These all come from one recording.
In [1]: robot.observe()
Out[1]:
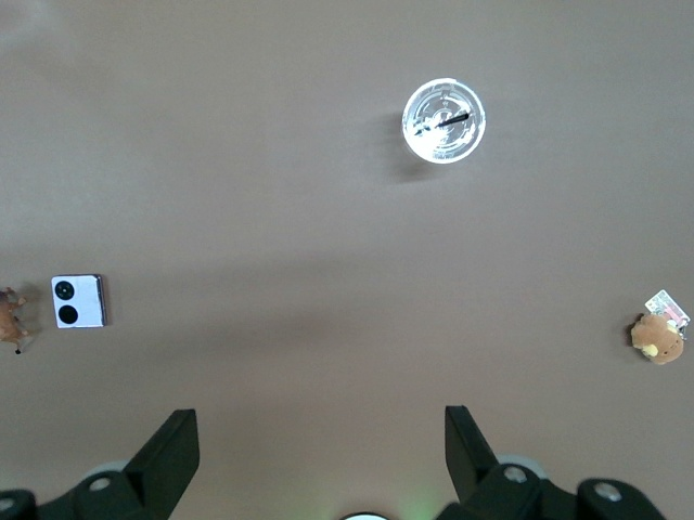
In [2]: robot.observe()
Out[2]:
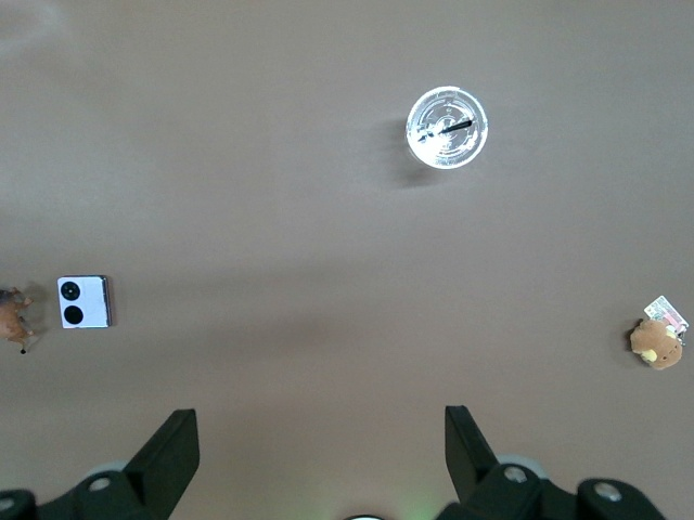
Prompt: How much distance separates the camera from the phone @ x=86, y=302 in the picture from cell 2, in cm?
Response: Approximately 67.6 centimeters.

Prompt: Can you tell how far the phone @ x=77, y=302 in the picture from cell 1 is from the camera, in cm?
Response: Approximately 66.9 centimeters.

